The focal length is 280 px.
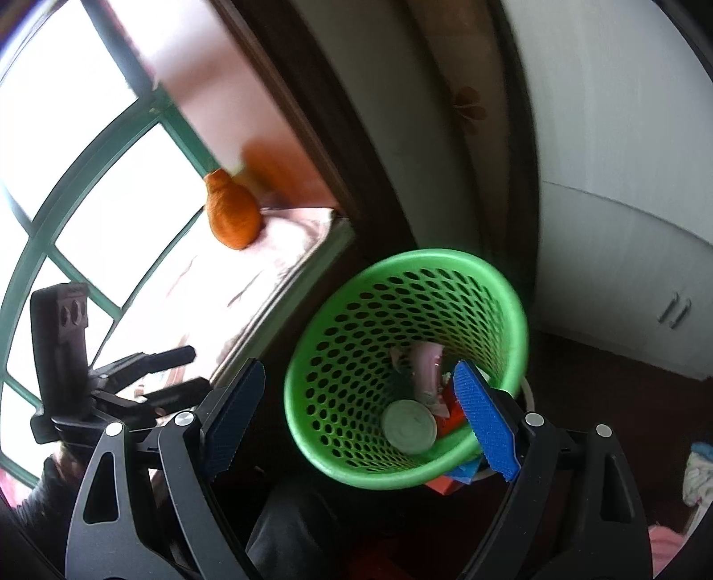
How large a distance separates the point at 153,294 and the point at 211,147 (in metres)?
0.46

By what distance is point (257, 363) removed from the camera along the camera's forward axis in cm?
10.5

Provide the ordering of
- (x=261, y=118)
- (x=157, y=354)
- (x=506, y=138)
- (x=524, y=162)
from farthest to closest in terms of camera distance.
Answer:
(x=524, y=162) → (x=506, y=138) → (x=261, y=118) → (x=157, y=354)

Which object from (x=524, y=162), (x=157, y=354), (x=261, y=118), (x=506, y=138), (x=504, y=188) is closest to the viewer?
(x=157, y=354)

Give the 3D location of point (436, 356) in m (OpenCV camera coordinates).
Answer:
(0.115, 0.100, 0.388)

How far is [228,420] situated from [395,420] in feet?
1.23

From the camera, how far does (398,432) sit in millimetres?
382

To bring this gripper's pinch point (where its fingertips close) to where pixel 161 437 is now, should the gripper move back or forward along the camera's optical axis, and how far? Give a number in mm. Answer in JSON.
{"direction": "back", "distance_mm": 74}

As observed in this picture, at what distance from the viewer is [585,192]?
29.5 cm

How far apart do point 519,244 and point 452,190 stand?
259 mm

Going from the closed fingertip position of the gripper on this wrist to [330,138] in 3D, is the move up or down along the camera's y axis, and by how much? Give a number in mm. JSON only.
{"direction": "up", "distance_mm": 214}

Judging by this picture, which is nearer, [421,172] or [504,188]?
[421,172]

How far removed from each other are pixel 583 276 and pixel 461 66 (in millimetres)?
459

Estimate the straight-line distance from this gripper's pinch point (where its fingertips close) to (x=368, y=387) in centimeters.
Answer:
30.4

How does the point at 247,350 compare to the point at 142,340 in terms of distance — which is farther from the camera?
the point at 142,340

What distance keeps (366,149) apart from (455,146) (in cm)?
28.4

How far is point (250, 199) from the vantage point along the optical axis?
16.83 inches

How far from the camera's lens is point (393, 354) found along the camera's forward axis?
0.42 m

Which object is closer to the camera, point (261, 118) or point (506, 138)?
point (261, 118)

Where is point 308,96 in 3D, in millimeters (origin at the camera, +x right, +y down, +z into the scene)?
(-57, -215, 248)

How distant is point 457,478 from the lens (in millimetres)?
327

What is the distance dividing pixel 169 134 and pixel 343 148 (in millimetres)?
827

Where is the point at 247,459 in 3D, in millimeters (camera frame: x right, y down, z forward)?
(-179, 271, 348)

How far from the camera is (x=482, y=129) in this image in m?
0.41

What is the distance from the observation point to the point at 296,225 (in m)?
0.38

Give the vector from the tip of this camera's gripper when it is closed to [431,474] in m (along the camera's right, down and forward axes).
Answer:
(0.052, 0.100, 0.034)

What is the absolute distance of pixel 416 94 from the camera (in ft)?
1.26
